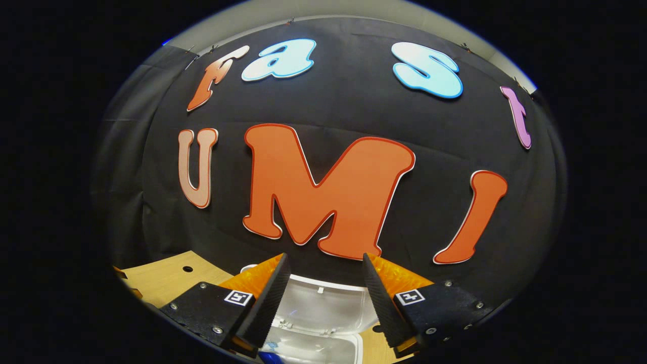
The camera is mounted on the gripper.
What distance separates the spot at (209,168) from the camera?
In this image, the depth of the spot at (209,168) is roughly 38.5 centimeters.
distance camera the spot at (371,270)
From where the picture was taken, the spot at (371,270) is about 10.9 centimeters away.
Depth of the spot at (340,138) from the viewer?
The picture puts the spot at (340,138) at a depth of 30.8 centimeters.
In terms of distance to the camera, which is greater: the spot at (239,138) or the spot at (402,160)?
In terms of distance to the camera, between the spot at (239,138) and the spot at (402,160) the larger belongs to the spot at (239,138).
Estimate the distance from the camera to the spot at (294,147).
The camera is separated from the spot at (294,147) by 32.4 centimeters.
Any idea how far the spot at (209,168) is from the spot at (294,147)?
The real-world distance between the spot at (209,168) and the spot at (294,147) is approximately 28.5 centimeters.
